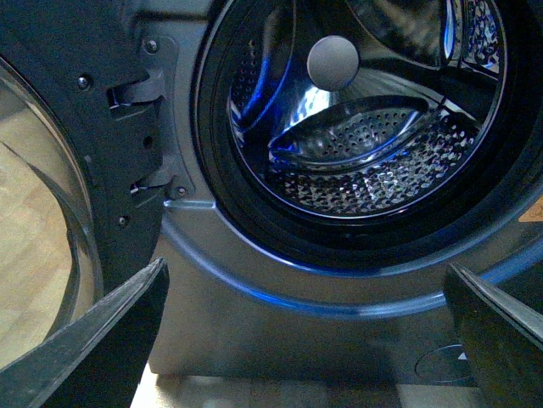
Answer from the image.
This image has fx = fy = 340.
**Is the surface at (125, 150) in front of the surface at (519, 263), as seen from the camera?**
yes

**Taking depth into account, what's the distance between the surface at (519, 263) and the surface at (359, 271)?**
201 mm

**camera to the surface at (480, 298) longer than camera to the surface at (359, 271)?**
no

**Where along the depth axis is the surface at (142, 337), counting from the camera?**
84 mm

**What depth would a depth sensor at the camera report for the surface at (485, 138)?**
413 mm

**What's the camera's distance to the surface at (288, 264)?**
453 mm

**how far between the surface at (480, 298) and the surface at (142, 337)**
84 mm

